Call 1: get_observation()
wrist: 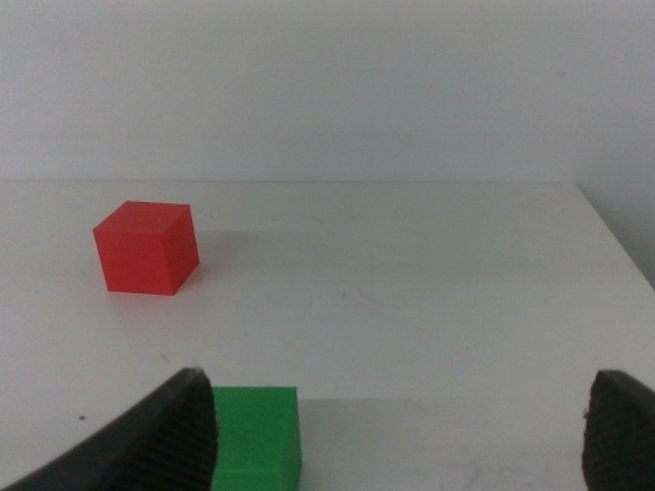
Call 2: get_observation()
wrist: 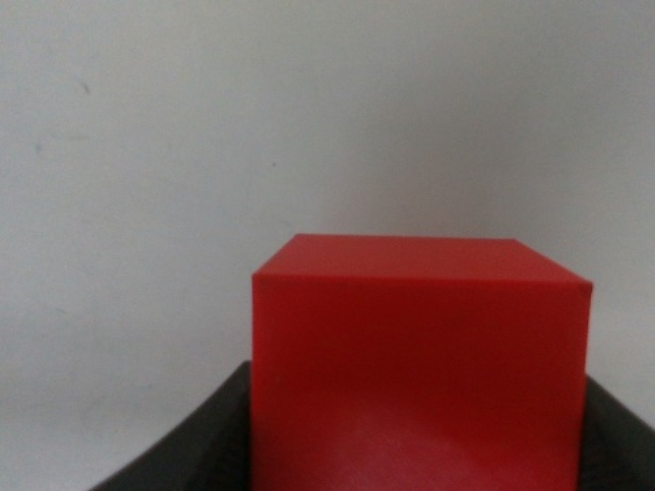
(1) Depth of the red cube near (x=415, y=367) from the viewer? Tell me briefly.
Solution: 0.098 metres from the camera.
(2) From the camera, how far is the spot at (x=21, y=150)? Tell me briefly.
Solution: Close to 0.170 metres.
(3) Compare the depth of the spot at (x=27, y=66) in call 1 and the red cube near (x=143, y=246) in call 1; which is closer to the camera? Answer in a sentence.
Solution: The red cube near (x=143, y=246) in call 1 is closer.
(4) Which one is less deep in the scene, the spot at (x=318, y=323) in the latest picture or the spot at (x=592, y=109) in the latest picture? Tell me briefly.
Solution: Looks like the spot at (x=318, y=323) in the latest picture.
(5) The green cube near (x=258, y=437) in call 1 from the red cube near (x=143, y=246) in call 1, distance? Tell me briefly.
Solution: Roughly 0.225 metres.
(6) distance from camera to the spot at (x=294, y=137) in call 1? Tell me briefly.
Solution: Maybe 0.637 metres.
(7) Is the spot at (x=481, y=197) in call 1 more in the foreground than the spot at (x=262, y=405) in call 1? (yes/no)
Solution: No.
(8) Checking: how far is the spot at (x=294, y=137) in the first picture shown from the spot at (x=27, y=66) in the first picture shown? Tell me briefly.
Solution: Just about 0.259 metres.
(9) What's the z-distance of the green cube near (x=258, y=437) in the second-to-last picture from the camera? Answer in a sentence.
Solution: It's about 0.268 metres away.
